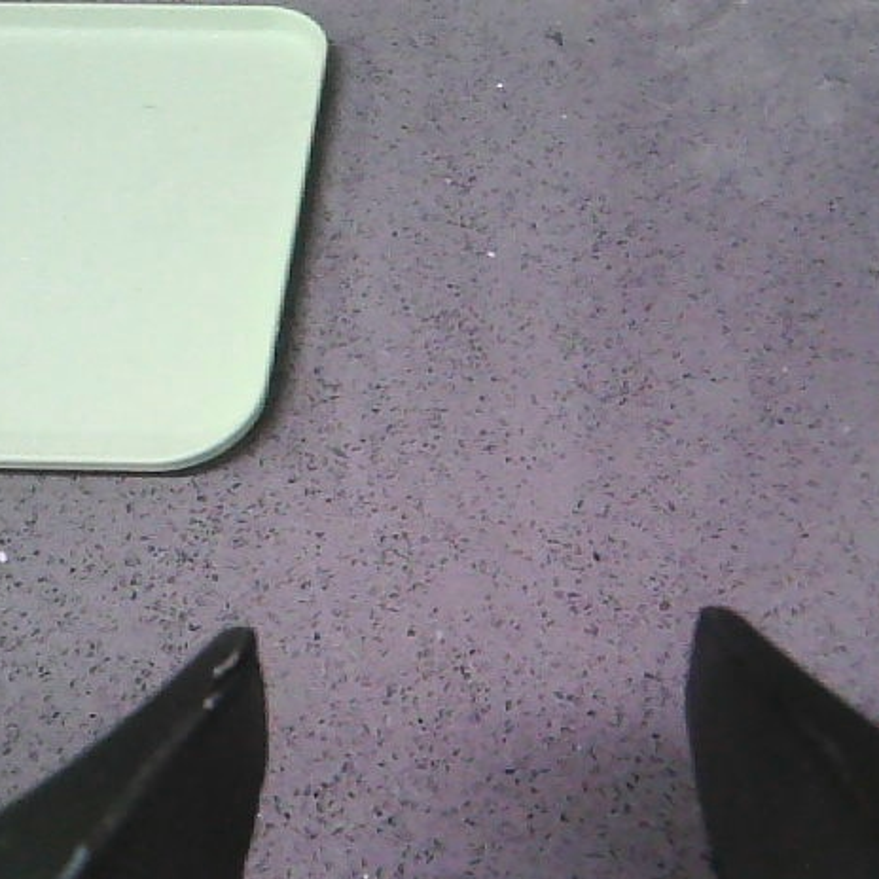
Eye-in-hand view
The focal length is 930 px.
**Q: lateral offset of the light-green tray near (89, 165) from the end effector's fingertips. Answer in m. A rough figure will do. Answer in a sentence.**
The TCP must translate sideways to align with the light-green tray near (89, 165), by 0.17 m left.

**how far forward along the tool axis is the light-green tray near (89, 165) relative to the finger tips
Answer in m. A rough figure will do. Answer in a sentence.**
The along-axis distance from the fingertips to the light-green tray near (89, 165) works out to 0.33 m.

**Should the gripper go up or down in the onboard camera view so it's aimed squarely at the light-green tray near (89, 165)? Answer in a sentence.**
To line up on the light-green tray near (89, 165), the camera view shows the gripper should go up.

